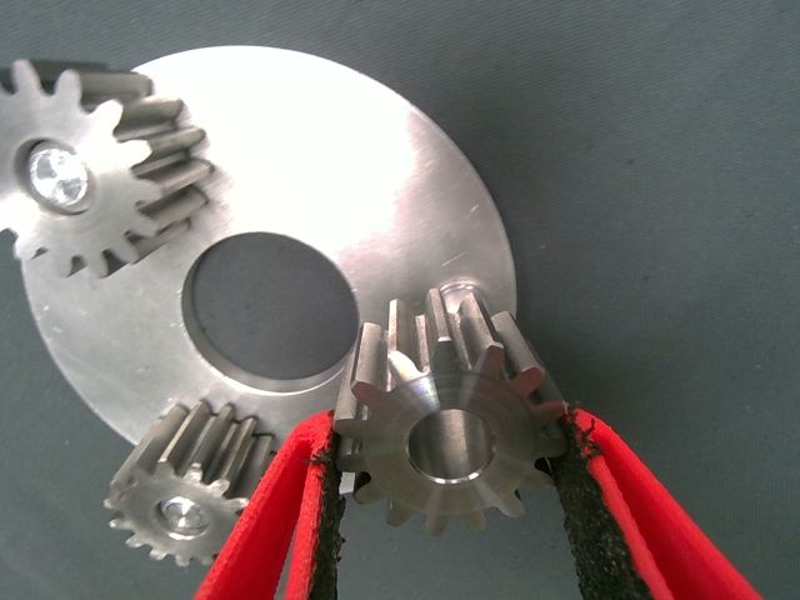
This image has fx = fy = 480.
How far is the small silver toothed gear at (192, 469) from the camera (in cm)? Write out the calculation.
True size ≈ 4.4 cm
Endpoints: (149, 544), (230, 405)
Size in the image = √((230 − 149)² + (544 − 405)²) = 161 px
Distance = focal length × true size / size in the image = 480 × 4.4 / 161 = 13.1 cm
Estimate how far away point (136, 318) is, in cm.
13.6
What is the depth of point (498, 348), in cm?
8.0
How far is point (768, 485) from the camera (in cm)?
16.7
